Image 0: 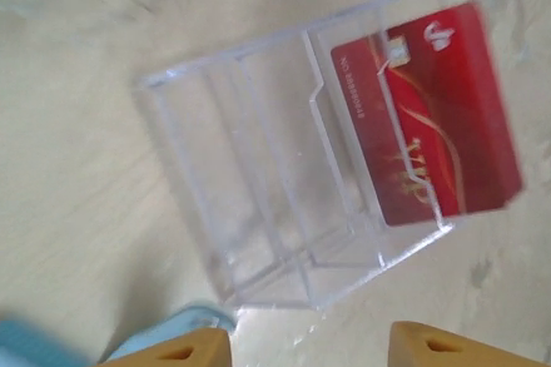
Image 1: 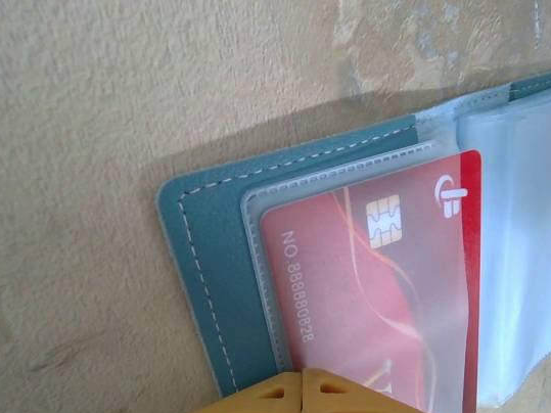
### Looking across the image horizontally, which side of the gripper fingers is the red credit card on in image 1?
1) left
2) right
2

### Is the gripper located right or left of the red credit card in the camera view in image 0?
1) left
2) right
1

